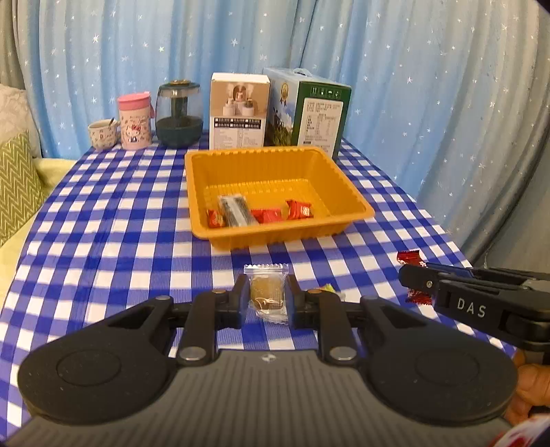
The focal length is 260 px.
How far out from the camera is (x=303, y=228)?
0.369 meters

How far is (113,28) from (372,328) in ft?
3.565

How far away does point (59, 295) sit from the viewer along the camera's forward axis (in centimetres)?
25.0

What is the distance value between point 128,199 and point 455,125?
3.708 ft

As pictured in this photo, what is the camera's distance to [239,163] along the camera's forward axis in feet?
1.542

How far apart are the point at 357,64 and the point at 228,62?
44.3cm

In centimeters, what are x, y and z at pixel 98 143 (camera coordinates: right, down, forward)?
(-45.2, -19.8, 55.3)

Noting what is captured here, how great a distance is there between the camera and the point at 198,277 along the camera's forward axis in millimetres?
322

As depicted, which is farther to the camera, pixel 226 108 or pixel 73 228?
pixel 226 108

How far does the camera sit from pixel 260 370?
54 mm

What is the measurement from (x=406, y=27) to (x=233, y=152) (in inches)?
29.58

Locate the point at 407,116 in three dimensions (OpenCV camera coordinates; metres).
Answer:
(0.511, -0.374, 0.790)

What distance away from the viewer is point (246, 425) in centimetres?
3.8

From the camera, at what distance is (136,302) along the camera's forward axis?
0.277 metres

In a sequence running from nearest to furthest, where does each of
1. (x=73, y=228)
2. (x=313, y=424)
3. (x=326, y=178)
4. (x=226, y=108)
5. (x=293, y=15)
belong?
1. (x=313, y=424)
2. (x=73, y=228)
3. (x=326, y=178)
4. (x=226, y=108)
5. (x=293, y=15)

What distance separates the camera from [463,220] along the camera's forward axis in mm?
967

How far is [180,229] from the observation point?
38.6 centimetres

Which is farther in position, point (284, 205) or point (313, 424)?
point (284, 205)

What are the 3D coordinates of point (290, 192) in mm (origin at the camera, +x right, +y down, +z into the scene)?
(43, -50, 493)

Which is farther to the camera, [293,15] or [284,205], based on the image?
[293,15]

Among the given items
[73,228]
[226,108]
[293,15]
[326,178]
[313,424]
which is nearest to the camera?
[313,424]

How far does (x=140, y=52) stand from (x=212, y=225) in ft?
2.503

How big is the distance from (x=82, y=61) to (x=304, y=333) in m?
1.157
